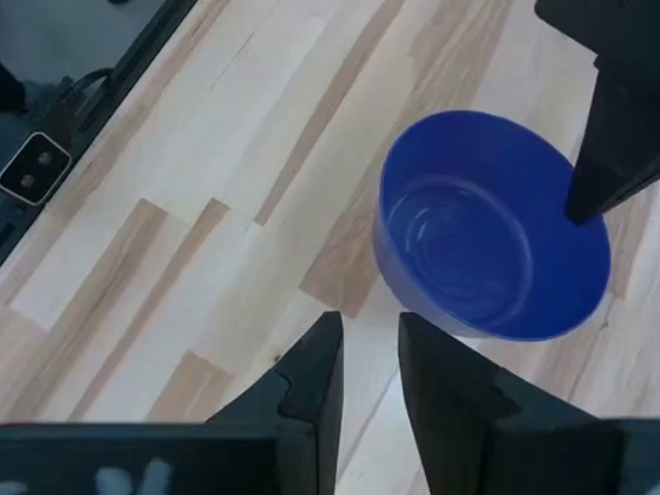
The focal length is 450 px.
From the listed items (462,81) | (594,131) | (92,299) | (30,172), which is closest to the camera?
(594,131)

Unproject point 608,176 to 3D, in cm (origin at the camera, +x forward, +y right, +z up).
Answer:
(20.4, 12.8, 3.3)

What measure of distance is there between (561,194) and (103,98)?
0.315 meters

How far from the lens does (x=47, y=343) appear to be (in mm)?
295

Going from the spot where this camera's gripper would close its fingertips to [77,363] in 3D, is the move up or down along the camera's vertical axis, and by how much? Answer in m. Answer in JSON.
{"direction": "down", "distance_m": 0.058}

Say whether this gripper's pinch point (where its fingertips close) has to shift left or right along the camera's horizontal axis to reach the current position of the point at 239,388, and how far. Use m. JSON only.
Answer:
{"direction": "left", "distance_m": 0.071}

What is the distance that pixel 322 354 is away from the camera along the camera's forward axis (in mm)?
81

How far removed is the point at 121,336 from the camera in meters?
0.300

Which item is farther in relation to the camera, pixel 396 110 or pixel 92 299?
pixel 396 110

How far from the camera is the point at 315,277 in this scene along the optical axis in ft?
1.045

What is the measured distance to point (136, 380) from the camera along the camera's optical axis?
0.295m

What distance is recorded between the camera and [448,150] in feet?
0.773

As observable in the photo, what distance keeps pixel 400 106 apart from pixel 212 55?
15.1 centimetres

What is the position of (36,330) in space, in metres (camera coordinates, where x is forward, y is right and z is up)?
(0.296, -0.197, -0.056)

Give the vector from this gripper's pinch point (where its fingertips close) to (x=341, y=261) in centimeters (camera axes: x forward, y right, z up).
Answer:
(21.3, -0.2, 0.9)

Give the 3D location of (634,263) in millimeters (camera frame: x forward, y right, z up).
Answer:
(340, 233, -12)

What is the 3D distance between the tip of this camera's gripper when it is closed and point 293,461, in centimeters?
6.8

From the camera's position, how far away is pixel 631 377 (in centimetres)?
32.3

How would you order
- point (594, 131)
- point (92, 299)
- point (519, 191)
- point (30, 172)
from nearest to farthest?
point (594, 131), point (519, 191), point (30, 172), point (92, 299)

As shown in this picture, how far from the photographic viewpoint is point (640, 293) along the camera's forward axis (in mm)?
336

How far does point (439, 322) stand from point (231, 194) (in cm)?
18.8

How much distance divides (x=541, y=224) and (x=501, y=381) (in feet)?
0.620

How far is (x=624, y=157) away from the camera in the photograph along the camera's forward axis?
0.196 metres

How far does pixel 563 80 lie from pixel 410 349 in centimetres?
36.1

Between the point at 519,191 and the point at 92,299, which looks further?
the point at 92,299

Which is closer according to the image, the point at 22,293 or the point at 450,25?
the point at 22,293

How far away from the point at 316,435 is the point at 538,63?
395 mm
